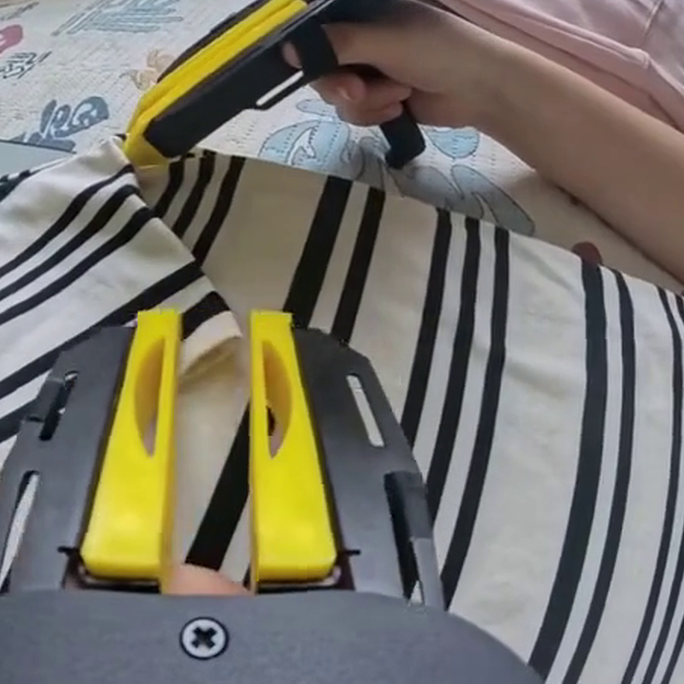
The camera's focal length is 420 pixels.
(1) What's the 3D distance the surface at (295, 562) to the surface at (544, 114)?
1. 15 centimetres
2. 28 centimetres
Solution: 2.
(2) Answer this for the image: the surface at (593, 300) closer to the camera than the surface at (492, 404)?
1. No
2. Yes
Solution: 1.
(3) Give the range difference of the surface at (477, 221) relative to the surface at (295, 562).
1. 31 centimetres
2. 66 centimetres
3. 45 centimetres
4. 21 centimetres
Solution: 4.
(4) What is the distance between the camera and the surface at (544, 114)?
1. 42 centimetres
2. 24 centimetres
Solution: 2.
